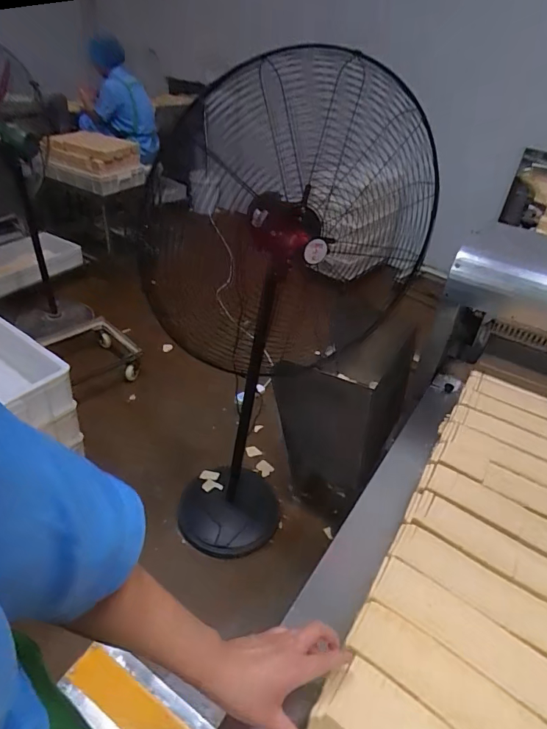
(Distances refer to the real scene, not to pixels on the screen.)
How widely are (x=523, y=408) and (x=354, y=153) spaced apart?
28.47 inches

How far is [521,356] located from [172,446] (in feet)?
5.229

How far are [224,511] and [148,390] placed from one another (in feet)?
3.000

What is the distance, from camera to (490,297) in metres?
1.117

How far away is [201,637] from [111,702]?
1.008 meters

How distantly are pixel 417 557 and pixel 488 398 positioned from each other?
1.854 feet

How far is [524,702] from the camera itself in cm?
50.5

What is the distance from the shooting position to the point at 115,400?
2421mm

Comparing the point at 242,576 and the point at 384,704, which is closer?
the point at 384,704

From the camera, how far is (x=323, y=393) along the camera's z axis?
1600mm

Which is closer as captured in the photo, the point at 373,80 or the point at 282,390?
the point at 373,80

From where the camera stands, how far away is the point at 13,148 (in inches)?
89.27

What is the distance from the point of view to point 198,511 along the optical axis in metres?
1.805

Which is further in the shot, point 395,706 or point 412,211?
point 412,211

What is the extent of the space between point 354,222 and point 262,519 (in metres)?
1.256

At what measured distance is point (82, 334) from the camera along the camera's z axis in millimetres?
2633

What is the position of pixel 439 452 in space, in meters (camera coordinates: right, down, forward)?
(0.327, 0.173, 0.887)

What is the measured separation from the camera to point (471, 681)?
0.516m

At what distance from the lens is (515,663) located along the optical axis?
54.2 centimetres

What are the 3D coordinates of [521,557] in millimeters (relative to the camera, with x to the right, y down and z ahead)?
(377, 293, 683)

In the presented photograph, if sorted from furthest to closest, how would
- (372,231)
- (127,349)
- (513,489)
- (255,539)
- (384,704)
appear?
1. (127,349)
2. (255,539)
3. (372,231)
4. (513,489)
5. (384,704)

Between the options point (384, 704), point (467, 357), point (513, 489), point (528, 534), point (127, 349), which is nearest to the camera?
point (384, 704)

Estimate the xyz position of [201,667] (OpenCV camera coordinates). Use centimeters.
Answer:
(-6.7, 27.9, 41.4)
